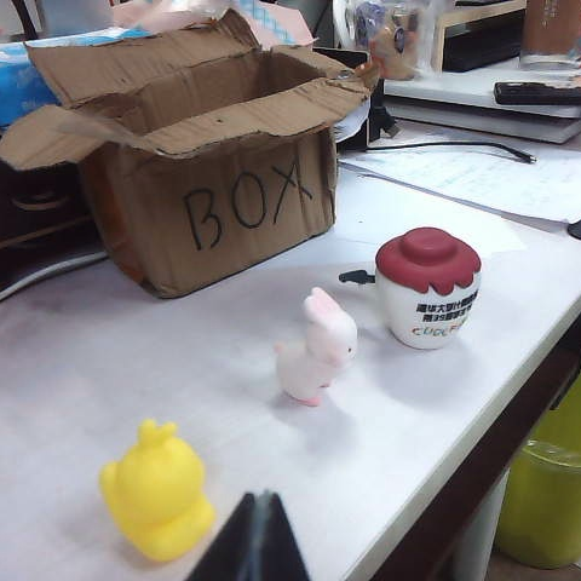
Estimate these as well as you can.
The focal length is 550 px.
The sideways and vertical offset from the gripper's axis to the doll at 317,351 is 1 cm to the right and 9 cm down.
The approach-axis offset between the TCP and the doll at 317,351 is 18 cm.
